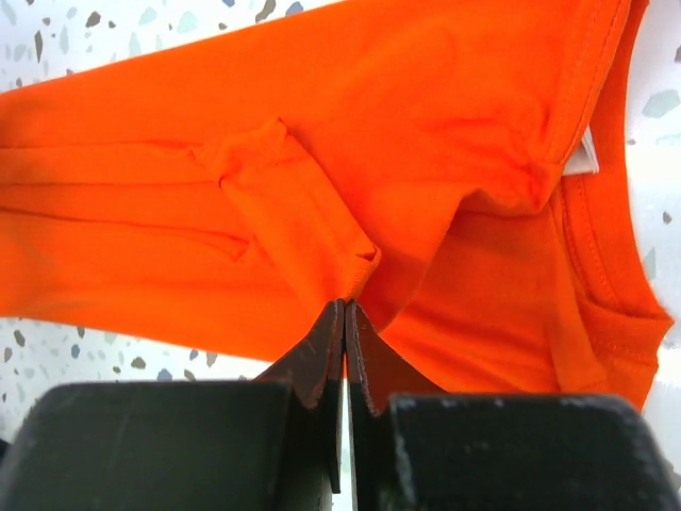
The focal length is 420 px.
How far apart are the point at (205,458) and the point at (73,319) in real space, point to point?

As the crow flies, the point at (205,458) to the point at (73,319) is 42.5 cm.

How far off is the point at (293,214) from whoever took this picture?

The point at (293,214) has a depth from the camera of 27.0 cm.

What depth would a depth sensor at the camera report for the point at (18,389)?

The photo places the point at (18,389) at a depth of 45.0 cm.

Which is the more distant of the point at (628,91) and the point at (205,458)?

Looking at the point at (628,91) and the point at (205,458), the one further back is the point at (628,91).

